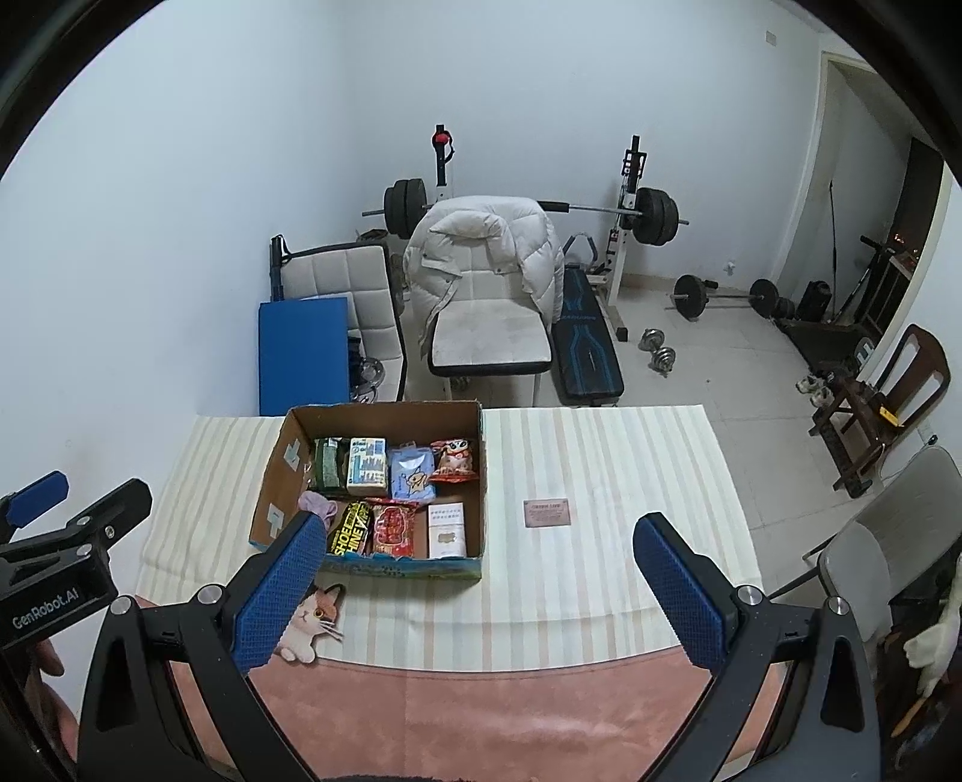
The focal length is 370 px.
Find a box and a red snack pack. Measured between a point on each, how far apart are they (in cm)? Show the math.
Box: pixel (398, 421), depth ≈ 59.5 cm
Red snack pack: pixel (452, 455), depth ≈ 56.6 cm
Offset across the image ≈ 10.3 cm
Depth offset = 59.5 - 56.6 = 2.9 cm
Total distance = √(offset across the image² + depth offset²) = √(10.3² + 2.9²) = 10.7 cm
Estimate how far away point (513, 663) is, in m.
0.410
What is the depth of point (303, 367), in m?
1.004
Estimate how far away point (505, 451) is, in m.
0.642
